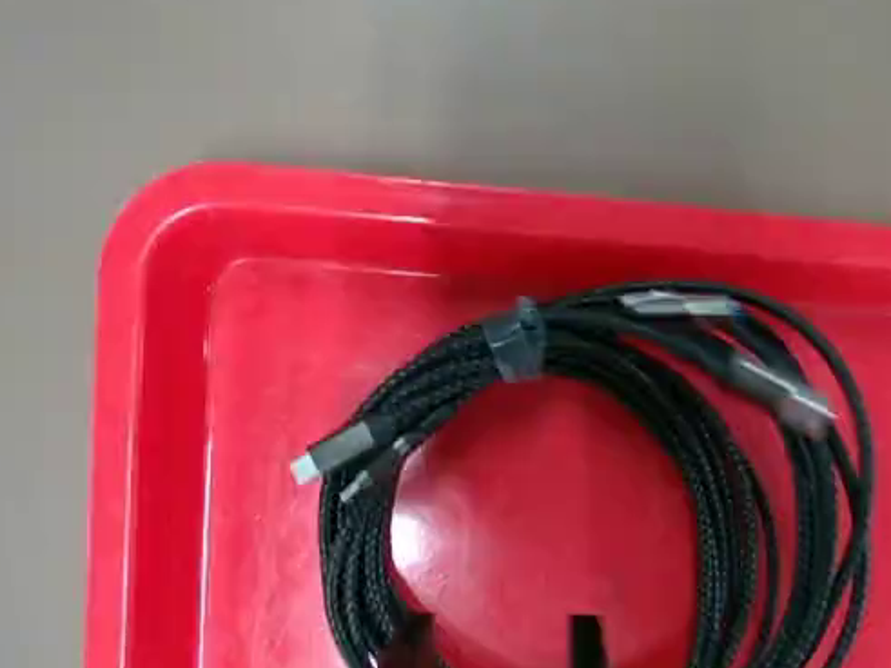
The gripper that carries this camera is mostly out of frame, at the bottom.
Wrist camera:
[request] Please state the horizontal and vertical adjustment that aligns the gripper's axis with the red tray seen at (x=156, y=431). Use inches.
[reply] 4.6 to the left; 1.5 up
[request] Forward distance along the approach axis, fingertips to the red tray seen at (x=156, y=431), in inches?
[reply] 2.9
